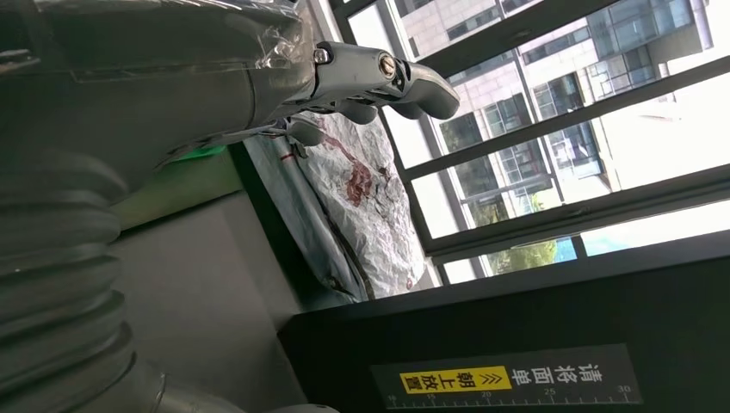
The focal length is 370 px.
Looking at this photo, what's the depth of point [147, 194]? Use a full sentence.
Point [147, 194] sits 10.6 in from the camera.
